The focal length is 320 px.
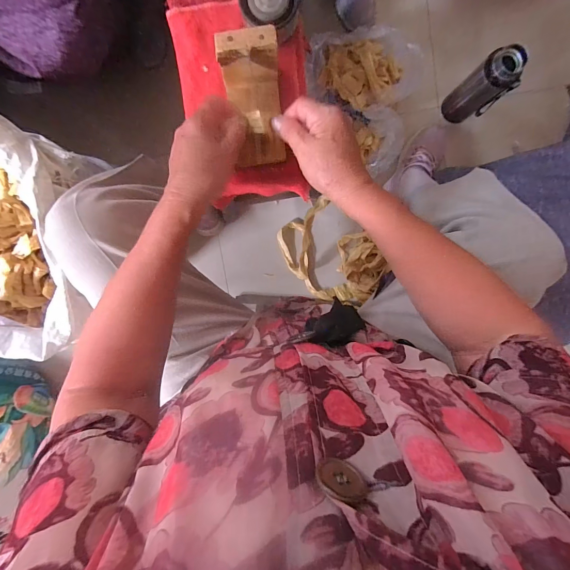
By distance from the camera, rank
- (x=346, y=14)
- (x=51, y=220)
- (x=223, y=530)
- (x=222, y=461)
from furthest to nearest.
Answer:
(x=346, y=14) > (x=51, y=220) > (x=222, y=461) > (x=223, y=530)

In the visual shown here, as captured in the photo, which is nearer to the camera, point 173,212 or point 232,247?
point 173,212

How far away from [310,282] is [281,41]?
550mm

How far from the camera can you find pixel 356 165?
317mm

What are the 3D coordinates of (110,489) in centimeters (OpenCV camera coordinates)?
(-11.4, 13.4, 21.0)

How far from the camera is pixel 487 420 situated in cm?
22.1

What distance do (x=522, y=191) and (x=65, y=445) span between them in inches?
34.51

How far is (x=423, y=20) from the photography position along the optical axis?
29.41 inches

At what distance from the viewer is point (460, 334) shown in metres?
0.306

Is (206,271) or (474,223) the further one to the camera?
(206,271)

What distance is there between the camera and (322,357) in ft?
0.897

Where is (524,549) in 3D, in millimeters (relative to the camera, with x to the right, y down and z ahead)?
(113, 124, 151)

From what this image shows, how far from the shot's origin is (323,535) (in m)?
0.157

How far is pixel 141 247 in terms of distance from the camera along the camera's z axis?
11.96 inches

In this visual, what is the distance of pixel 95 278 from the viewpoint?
0.386m

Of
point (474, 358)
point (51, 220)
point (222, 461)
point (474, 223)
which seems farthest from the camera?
point (474, 223)

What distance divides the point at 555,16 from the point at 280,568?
3.833ft

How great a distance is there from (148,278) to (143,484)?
0.547ft

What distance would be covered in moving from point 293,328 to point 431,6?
2.803 feet

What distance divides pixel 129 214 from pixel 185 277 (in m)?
0.106

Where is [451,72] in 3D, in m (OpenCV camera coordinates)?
(0.399, -0.509, 0.769)

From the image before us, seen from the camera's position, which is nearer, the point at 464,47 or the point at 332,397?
the point at 332,397

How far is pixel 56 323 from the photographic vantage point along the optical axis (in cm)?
43.4
